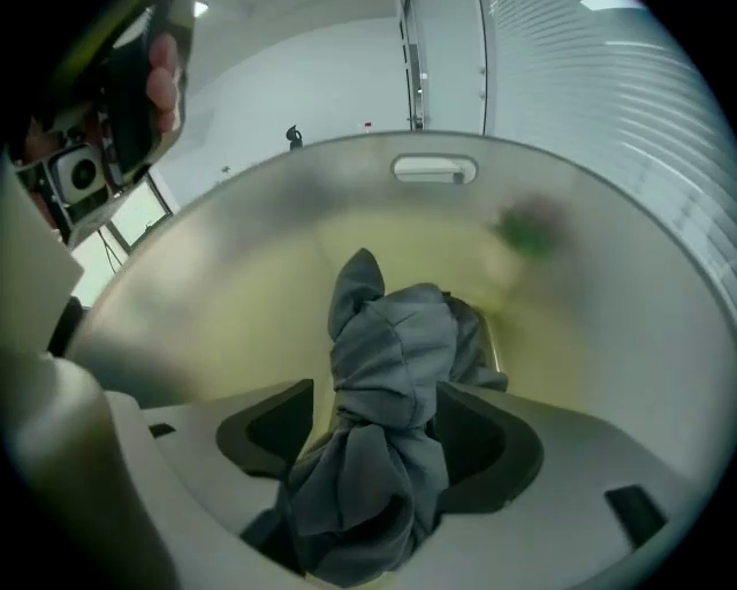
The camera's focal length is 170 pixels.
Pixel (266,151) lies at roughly 193 centimeters from the camera.
